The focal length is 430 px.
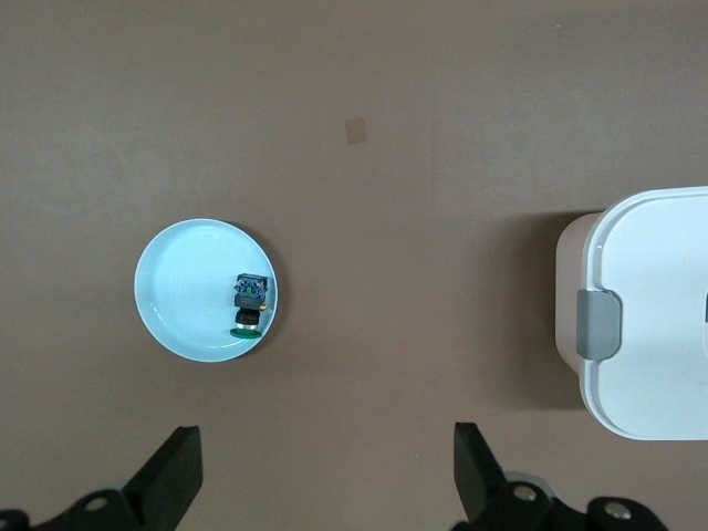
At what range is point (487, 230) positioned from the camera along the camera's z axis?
0.529m

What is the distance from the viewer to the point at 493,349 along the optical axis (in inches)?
21.55

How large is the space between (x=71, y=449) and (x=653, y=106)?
87.6 centimetres

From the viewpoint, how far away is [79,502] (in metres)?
0.103

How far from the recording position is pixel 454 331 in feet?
1.795

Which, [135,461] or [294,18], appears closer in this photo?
[294,18]

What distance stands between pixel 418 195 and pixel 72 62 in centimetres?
46.0

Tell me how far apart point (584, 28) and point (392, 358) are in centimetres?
45.7

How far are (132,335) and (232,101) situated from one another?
333mm

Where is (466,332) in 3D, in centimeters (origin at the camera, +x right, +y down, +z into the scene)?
(13.9, 7.9, 54.7)

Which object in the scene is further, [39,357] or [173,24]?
[39,357]

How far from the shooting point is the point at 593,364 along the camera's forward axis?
1.296 ft

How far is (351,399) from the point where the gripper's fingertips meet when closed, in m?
0.416

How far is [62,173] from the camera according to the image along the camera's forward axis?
21.50 inches

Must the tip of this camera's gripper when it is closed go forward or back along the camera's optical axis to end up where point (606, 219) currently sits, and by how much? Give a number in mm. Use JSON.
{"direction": "forward", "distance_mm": 214}

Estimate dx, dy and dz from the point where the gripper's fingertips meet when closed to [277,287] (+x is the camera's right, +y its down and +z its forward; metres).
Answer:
(-0.089, -0.042, 0.368)

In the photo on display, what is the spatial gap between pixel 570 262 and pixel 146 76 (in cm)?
54.0

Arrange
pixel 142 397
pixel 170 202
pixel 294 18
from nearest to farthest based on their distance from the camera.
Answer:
1. pixel 294 18
2. pixel 170 202
3. pixel 142 397

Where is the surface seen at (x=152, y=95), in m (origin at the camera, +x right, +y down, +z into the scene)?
(-0.255, -0.217, 0.528)

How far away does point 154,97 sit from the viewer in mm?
528

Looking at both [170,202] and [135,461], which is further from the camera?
[135,461]

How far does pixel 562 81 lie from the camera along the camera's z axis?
0.502 meters

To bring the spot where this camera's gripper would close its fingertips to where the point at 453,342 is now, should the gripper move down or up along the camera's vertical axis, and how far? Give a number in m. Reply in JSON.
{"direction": "down", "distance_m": 0.030}

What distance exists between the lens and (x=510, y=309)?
54.0 cm

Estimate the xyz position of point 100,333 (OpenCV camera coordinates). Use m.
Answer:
(-0.346, 0.085, 0.572)

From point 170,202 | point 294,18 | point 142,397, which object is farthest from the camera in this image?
point 142,397

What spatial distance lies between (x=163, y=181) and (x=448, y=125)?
0.362 m
